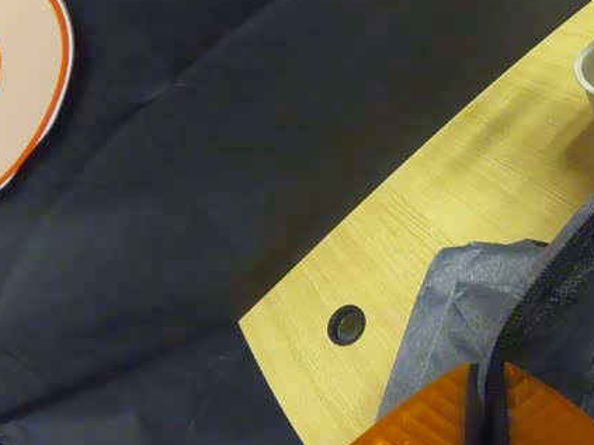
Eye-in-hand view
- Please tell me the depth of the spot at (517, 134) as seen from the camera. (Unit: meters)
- Estimated at 0.501 m.
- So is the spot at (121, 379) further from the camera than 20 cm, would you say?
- yes
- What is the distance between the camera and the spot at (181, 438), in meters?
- 0.635 m from the camera.
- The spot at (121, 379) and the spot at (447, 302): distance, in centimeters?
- They're about 48.2 cm apart.
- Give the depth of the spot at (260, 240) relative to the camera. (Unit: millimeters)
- 565 mm from the camera.
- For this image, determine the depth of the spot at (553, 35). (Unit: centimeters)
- The depth is 53.8 cm.
